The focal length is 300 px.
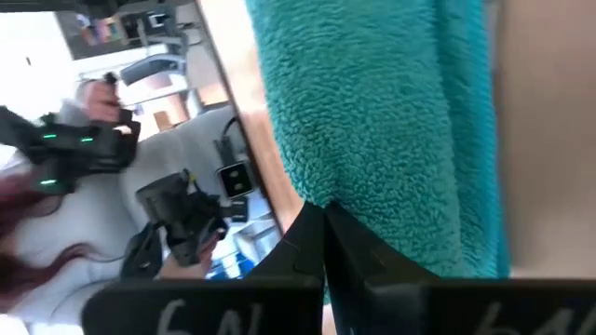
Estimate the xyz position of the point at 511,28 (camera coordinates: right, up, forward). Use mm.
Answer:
(62, 40, 87)

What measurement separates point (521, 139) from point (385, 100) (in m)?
0.045

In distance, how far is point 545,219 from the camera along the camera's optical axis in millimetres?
97

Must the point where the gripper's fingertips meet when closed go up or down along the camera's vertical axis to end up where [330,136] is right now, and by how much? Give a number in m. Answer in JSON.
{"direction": "up", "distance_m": 0.029}

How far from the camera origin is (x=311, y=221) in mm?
86

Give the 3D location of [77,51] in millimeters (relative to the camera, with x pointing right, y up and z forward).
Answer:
(-1588, 840, 2164)

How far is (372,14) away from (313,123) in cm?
3.8

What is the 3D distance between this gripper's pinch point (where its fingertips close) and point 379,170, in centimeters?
2.6

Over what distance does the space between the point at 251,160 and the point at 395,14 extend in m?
0.346

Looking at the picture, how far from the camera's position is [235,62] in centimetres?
34.9

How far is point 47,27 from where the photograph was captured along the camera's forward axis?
212.5cm

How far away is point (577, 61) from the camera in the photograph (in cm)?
7.6

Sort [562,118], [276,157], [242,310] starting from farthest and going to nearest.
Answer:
1. [276,157]
2. [562,118]
3. [242,310]

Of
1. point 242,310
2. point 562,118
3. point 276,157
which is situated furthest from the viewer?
point 276,157

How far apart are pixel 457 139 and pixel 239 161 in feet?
1.149

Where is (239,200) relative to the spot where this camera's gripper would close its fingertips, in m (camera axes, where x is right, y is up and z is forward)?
(-0.090, -0.027, 0.309)

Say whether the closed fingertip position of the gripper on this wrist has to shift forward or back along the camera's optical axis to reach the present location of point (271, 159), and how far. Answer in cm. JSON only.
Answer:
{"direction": "forward", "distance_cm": 24.3}

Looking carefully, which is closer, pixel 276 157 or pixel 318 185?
pixel 318 185

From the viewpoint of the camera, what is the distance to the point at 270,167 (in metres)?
0.370

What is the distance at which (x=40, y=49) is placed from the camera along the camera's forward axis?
210.7 centimetres

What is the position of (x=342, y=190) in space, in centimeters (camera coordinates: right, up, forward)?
(1.5, -0.8, 10.3)

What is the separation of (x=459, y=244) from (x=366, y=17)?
3.32 inches

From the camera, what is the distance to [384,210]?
10.4 centimetres

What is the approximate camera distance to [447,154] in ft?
0.333

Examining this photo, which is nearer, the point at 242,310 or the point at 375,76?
the point at 242,310

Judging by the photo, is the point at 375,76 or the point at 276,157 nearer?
the point at 375,76

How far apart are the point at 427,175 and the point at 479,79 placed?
3.3cm
